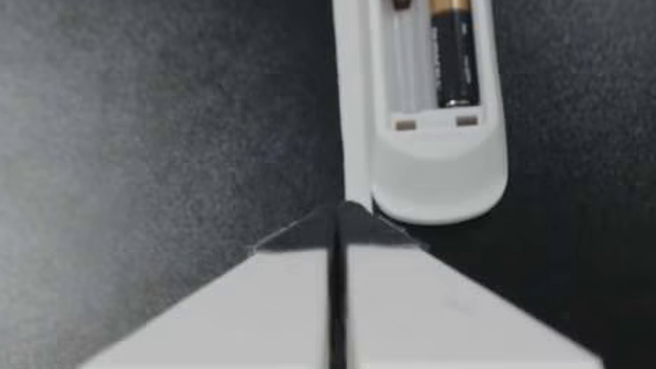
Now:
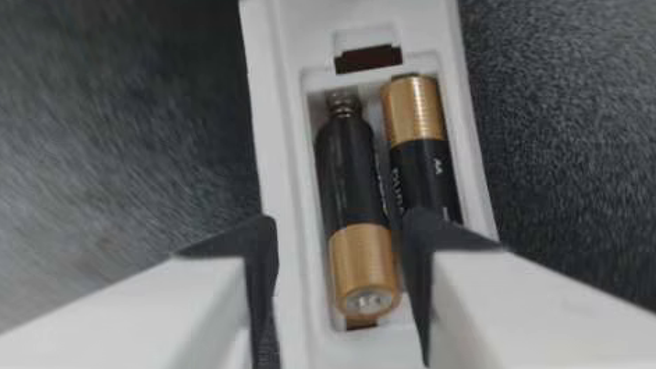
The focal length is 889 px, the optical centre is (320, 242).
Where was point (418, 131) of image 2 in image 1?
[452, 3]
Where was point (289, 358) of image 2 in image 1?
[351, 153]
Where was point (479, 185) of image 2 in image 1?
[490, 43]
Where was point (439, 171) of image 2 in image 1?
[464, 32]
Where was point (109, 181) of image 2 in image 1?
[228, 24]
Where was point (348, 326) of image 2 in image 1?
[398, 127]
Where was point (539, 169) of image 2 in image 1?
[530, 36]
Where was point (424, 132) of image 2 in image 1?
[455, 5]
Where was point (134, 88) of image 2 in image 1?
out of view
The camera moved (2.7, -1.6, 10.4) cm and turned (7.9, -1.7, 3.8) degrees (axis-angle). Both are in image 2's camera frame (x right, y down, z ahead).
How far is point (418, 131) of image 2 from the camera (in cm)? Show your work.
Same point in image 1: (452, 3)
Lens distortion: small
With the camera's turn undone = (452, 3) rotated by (-7.9, 1.7, -3.8) degrees = (463, 121)
Disparity in x = 463 - 418 = 45 px
Pixels from centre = 463 - 320 = 143 px
Depth = (focal length × move right - pixels from centre × move ahead) / disparity = (889 × 2.7 - 143 × 10.4) / 45 = (2400.3 - 1487.2) / 45 = 913.1 / 45 = 20.3 cm
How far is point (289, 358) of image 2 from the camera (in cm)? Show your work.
Same point in image 1: (351, 153)
Lens distortion: small
With the camera's turn undone = (351, 153) rotated by (-7.9, 1.7, -3.8) degrees = (375, 273)
Disparity in x = 375 - 289 = 86 px
Pixels from centre = 375 - 320 = 55 px
Depth = (focal length × move right - pixels from centre × move ahead) / disparity = (889 × 2.7 - 55 × 10.4) / 86 = (2400.3 - 572) / 86 = 1828.3 / 86 = 21.3 cm
